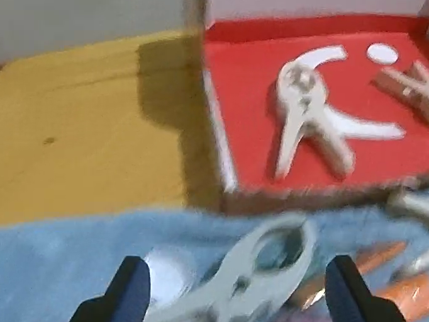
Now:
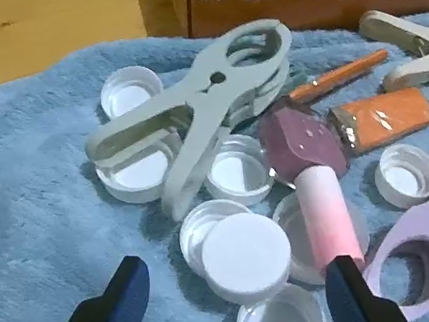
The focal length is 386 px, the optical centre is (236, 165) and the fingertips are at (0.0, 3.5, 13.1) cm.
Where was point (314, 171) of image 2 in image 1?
out of view
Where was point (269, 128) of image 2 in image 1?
out of view
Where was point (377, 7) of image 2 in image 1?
[405, 192]
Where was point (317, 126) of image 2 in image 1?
out of view
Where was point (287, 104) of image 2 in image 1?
[301, 313]
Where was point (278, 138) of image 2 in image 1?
out of view
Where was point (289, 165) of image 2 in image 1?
out of view
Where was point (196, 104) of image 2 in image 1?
[221, 309]
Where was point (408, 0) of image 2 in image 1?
out of view
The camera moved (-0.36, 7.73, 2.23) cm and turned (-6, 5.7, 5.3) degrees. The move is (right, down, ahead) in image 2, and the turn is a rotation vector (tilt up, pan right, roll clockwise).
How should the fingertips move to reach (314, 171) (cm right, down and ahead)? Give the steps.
In image 1: out of view, so can't triangulate
Estimated depth ~ 14.7 cm
Right of the camera = (x - centre x) * depth / focal length = (314 - 236) * 14.7 / 386 = 3.0 cm
Down from the camera = (y - centre y) * depth / focal length = (171 - 165) * 14.7 / 386 = 0.2 cm
Offset = (right, down, depth) - fingertips = (3.0, 0.2, 14.7) - (0.0, 3.5, 13.1) = (3.0, -3.3, 1.6) cm
Between the fingers? no
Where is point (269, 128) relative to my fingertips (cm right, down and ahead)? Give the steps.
In image 1: out of view, so can't triangulate
Estimated depth ~ 16.0 cm
Right of the camera = (x - centre x) * depth / focal length = (269 - 236) * 16.0 / 386 = 1.4 cm
Down from the camera = (y - centre y) * depth / focal length = (128 - 165) * 16.0 / 386 = -1.5 cm
Offset = (right, down, depth) - fingertips = (1.4, -1.5, 16.0) - (0.0, 3.5, 13.1) = (1.4, -5.0, 2.9) cm
Between the fingers? no
